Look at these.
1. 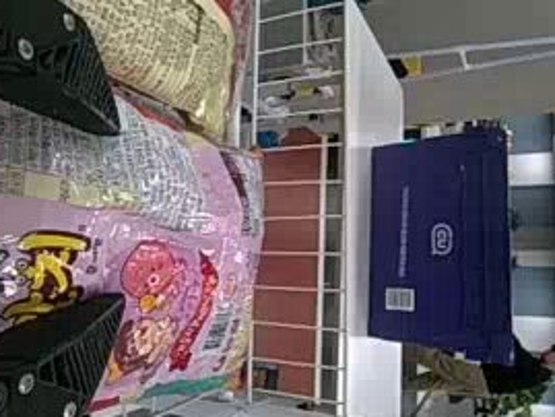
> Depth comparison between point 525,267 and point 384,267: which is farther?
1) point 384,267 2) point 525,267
2
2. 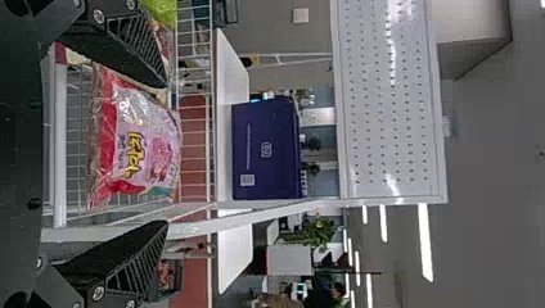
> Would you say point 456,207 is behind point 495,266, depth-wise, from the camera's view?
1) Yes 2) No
1
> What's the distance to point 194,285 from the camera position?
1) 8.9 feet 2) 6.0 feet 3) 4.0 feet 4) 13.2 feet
1
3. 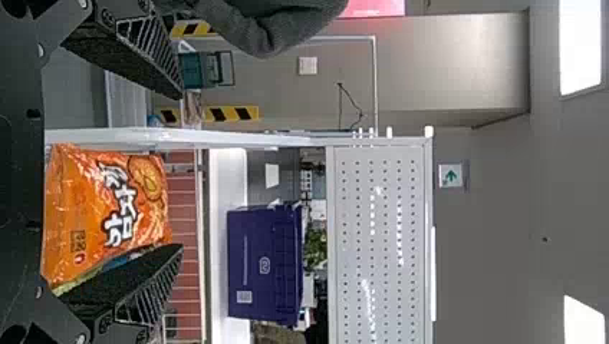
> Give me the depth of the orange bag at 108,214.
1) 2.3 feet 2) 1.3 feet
2
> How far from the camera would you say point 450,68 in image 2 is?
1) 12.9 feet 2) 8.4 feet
2
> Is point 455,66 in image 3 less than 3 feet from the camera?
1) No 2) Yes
1
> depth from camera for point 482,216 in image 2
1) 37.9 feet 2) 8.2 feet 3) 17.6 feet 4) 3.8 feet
2
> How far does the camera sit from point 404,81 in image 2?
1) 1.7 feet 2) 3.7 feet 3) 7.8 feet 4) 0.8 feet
1
